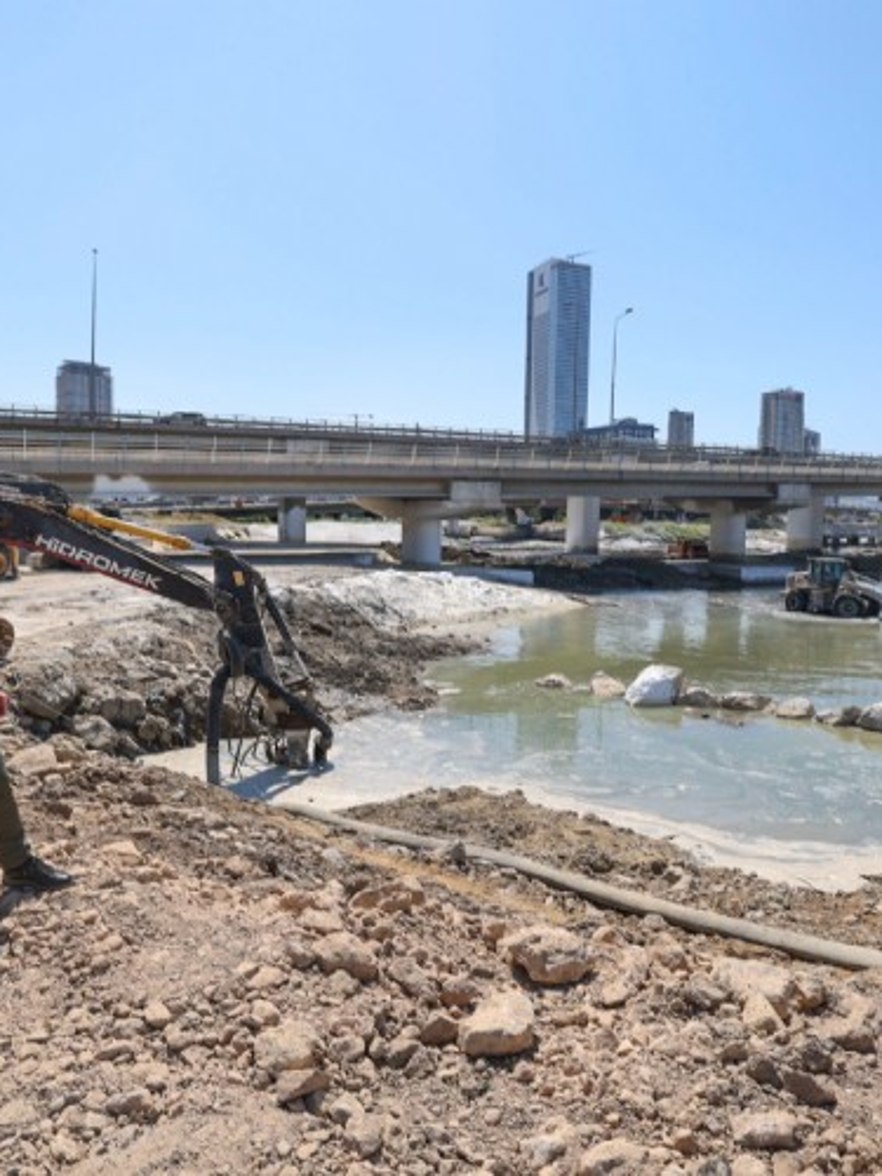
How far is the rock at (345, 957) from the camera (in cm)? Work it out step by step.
Edges: (311, 948), (380, 968)
Real size: about 29.3 cm
Apparent size = sqrt((380 - 311)^2 + (968 - 948)^2) = 72 px
Focal length: about 1020 px
Distance = focal length * real size / apparent size = 1020 * 29.3 / 72 = 415.1 cm
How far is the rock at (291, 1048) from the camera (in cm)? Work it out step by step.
Edges: (253, 1048), (321, 1048)
Real size: about 24.0 cm
Apparent size = 321 - 253 = 68 px
Distance = focal length * real size / apparent size = 1020 * 24.0 / 68 = 360.0 cm
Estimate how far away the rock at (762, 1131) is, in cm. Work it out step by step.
Edges: (731, 1131), (802, 1131)
Real size: about 23.7 cm
Apparent size = 802 - 731 = 71 px
Distance = focal length * real size / apparent size = 1020 * 23.7 / 71 = 340.5 cm
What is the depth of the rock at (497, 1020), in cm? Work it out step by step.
Edges: (458, 1031), (537, 1031)
Real size: about 29.3 cm
Apparent size = 537 - 458 = 79 px
Distance = focal length * real size / apparent size = 1020 * 29.3 / 79 = 378.3 cm
